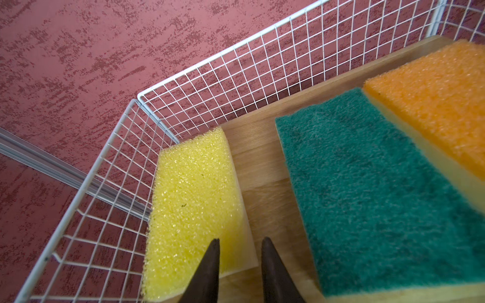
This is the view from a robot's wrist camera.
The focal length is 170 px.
[request] To push the yellow foam sponge at (194, 204) toward the pale green underside at (367, 196), which side of the yellow foam sponge at (194, 204) does my hand go on, right or left, from the camera's view?
[reply] left
[request] Seen from the camera, does reaching the yellow foam sponge at (194, 204) from its right put the hand between the pale green underside at (367, 196) and the yellow foam sponge at (194, 204)?
[reply] yes
[request] For the quickest grab of the cream underside at (440, 155), should the gripper parked at the left or right edge of the picture be used?
[reply] right
